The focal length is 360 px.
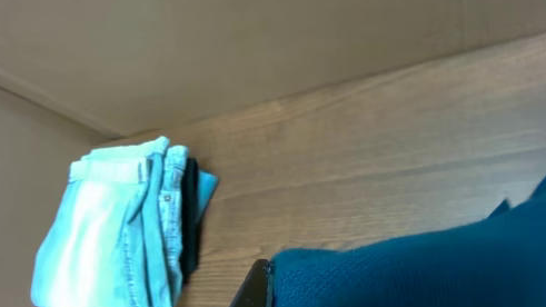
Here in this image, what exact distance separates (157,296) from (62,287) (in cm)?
14.9

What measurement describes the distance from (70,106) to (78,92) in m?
0.06

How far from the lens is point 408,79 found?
529 millimetres

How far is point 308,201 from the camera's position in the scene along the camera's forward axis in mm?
531

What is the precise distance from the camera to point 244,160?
61.8 centimetres

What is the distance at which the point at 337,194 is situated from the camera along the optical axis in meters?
0.51

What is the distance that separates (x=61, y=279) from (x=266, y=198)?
0.32 m

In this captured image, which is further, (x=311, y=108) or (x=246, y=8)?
(x=311, y=108)

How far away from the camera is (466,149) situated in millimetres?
453

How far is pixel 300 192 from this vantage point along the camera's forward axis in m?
0.54

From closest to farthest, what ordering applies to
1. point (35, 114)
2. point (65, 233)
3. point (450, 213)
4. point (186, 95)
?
point (450, 213) → point (65, 233) → point (186, 95) → point (35, 114)

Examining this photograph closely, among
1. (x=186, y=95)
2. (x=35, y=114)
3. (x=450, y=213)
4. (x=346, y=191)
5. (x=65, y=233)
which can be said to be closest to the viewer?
(x=450, y=213)

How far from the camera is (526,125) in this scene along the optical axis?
0.43 metres

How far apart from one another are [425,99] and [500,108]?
0.10m

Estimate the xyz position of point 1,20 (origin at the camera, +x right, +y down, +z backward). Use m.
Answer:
(-0.364, -0.178, -0.488)

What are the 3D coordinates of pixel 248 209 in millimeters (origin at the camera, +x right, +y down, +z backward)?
(-38, 89, -575)

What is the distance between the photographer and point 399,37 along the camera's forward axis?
1.594 feet

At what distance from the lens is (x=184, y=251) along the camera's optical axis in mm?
553

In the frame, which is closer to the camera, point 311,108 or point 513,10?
point 513,10

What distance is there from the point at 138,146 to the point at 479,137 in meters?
0.50

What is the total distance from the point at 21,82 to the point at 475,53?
729 mm

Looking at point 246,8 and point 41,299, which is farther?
point 41,299

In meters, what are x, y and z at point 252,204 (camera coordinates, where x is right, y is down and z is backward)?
(-0.031, 0.080, -0.576)
